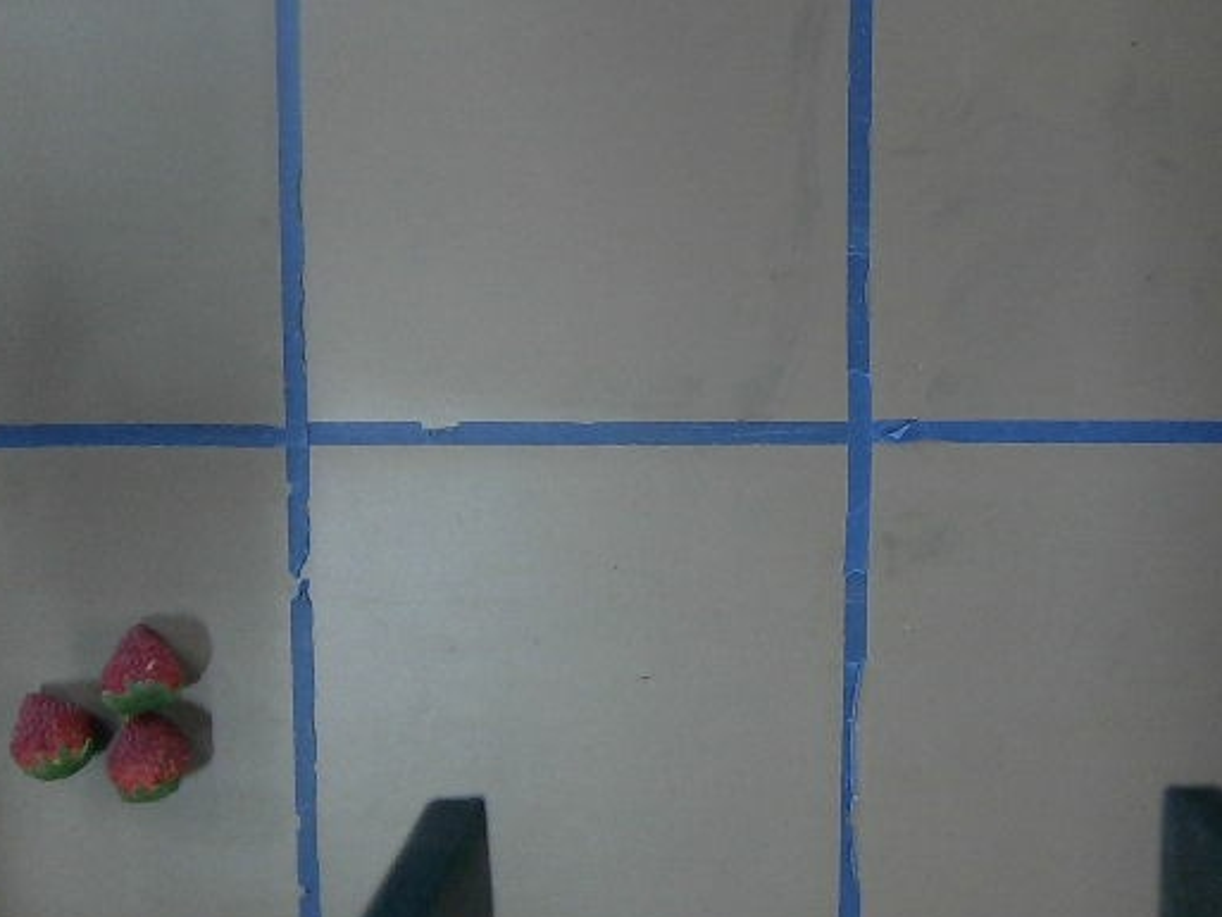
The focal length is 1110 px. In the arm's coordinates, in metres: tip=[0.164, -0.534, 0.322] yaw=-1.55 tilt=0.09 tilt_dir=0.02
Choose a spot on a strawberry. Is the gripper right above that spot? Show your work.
Strawberry: at (55, 732)
Spot straight below the gripper: (771, 542)
Gap right in the picture ≈ -0.309 m
Gap up in the picture ≈ -0.076 m
Picture right, in the arm's axes = (cos(yaw), sin(yaw)) = (cos(-1.55), sin(-1.55)) = (0.021, -1.000)
Picture up, in the arm's axes = (-sin(yaw), cos(yaw)) = (1.000, 0.021)
Move = gap right · picture right + gap up · picture up = -0.309 · (0.021, -1.000) + (-0.076) · (1.000, 0.021) = (-0.082, 0.307) m
Goal = tip + move = (0.164, -0.534) + (-0.082, 0.307) = (0.082, -0.227) m
Distance to move = √((-0.082)² + 0.307²) = 0.318 m
Lined up (within 0.02 m)? 0.318 ≥ 0.02, so no
